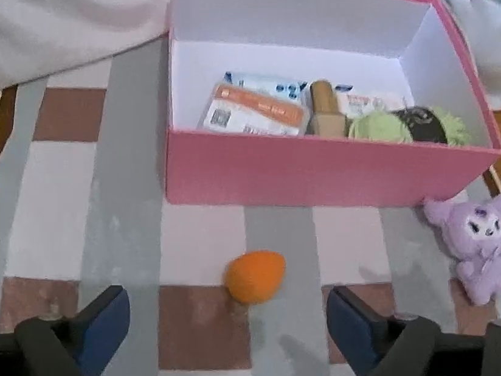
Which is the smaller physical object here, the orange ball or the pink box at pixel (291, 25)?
The orange ball
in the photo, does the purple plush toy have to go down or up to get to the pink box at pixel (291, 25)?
Up
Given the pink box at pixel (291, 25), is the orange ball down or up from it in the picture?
Down
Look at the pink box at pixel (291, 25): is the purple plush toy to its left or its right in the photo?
Right
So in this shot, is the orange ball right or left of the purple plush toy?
Left
